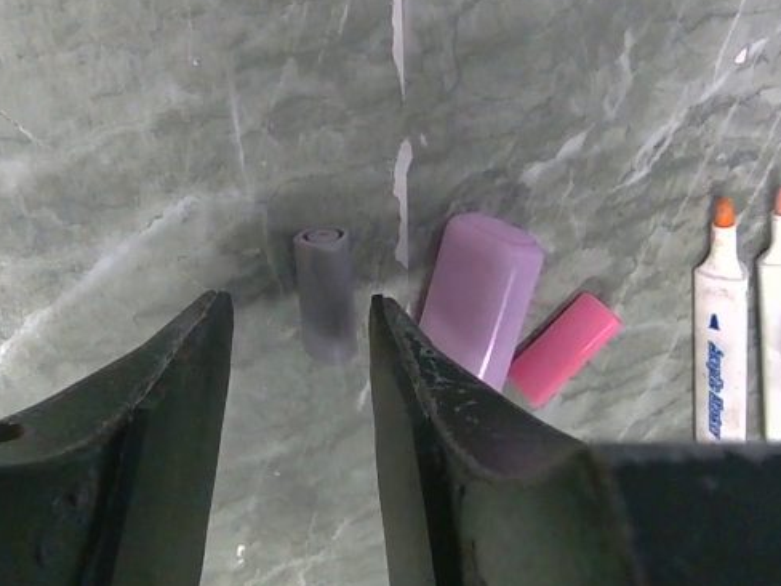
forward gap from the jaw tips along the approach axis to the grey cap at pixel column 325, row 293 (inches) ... 0.3
